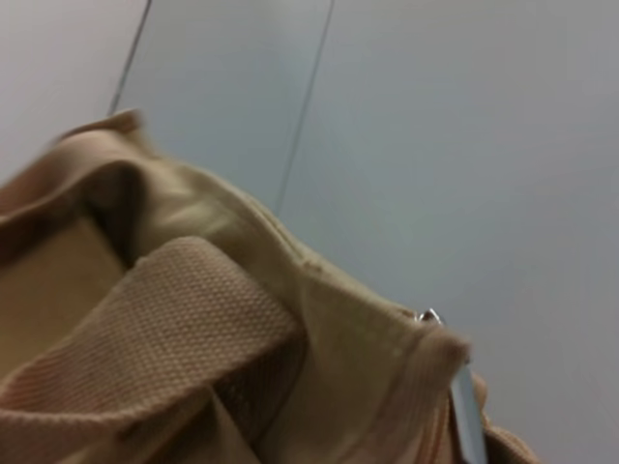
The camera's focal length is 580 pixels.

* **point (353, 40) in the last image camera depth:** 70.9 centimetres.
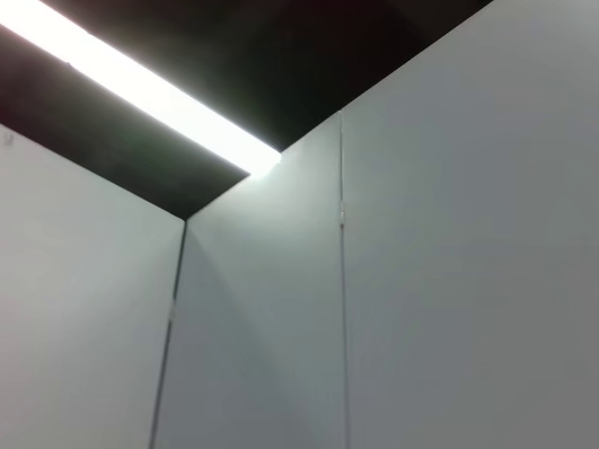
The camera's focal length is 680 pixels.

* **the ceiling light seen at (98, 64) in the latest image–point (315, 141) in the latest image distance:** 38.5 centimetres.
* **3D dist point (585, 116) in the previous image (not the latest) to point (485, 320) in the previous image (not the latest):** 20.3 centimetres.
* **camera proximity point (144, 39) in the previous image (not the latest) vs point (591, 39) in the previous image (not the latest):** Point (591, 39) in the previous image (not the latest).
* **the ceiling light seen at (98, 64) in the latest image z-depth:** 112.5 centimetres.
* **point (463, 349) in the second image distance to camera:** 67.4 centimetres.
